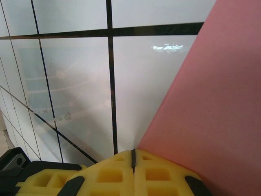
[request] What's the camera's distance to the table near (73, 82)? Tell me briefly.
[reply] The table near (73, 82) sits about 124mm away.
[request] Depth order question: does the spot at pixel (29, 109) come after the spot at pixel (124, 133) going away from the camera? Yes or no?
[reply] Yes
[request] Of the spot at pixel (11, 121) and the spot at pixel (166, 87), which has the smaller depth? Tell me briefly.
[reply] Closer: the spot at pixel (166, 87)
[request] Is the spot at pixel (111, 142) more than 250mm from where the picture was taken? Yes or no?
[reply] No
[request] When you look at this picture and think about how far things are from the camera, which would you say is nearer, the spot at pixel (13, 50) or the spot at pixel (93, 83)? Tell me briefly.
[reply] Should be the spot at pixel (93, 83).
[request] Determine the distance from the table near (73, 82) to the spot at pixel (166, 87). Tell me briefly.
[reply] approx 82mm
